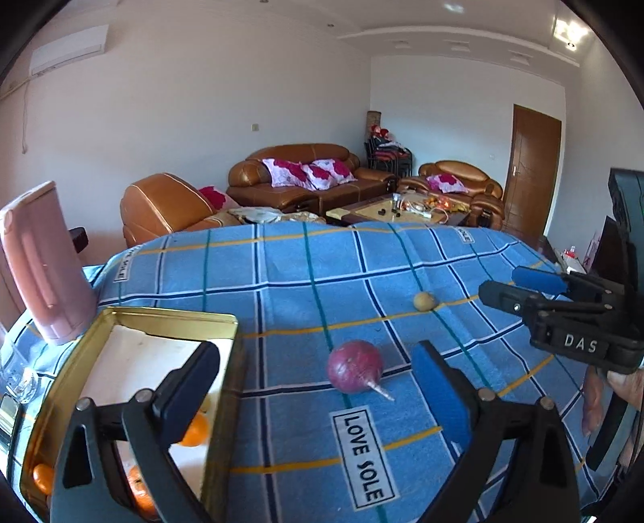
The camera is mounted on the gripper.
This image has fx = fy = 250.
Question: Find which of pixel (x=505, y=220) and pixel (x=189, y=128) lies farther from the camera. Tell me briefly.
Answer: It's pixel (x=505, y=220).

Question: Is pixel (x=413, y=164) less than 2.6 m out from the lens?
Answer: no

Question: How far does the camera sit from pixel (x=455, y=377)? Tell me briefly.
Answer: I'd say 0.08 m.

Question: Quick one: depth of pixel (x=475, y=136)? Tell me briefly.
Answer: That's 2.84 m.

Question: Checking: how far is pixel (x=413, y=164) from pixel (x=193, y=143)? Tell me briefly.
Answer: That's roughly 3.47 m.

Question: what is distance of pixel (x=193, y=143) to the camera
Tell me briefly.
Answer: Looks like 2.00 m.

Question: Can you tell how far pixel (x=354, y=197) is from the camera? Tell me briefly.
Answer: About 2.63 m.

